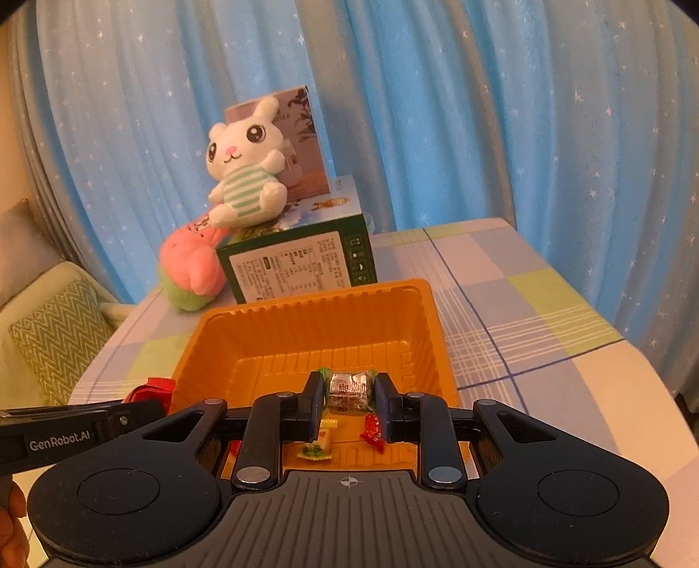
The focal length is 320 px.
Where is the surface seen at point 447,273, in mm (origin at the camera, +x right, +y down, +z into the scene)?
(149, -44, 476)

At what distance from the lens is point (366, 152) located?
1.918 ft

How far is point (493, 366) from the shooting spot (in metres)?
0.314

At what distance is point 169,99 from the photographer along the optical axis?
621 millimetres

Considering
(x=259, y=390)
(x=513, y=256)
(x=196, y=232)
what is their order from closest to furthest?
(x=259, y=390)
(x=513, y=256)
(x=196, y=232)

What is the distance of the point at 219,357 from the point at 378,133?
0.516 m

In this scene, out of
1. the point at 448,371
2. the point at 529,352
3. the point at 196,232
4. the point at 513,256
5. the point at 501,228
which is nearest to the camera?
the point at 448,371

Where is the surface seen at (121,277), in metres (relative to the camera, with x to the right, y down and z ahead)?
(-0.972, -0.108, 1.153)

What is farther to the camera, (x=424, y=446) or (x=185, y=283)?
(x=185, y=283)

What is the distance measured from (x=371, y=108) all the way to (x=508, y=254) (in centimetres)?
38.3

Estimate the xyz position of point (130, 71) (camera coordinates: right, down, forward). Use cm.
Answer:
(-59.7, -63.4, 57.4)

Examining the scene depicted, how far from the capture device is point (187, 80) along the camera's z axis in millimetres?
605

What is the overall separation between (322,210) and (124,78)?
83.9cm

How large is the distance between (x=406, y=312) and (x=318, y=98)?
47.8 centimetres

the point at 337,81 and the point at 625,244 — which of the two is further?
the point at 625,244

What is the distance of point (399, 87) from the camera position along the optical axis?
1.869 ft

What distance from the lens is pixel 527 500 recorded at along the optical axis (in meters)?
0.045

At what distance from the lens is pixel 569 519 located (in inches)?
1.48

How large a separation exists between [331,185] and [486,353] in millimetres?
387

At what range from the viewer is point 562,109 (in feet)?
1.577

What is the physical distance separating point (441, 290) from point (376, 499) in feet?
1.363

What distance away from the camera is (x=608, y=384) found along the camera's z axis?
248 mm

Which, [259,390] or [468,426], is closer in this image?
[468,426]
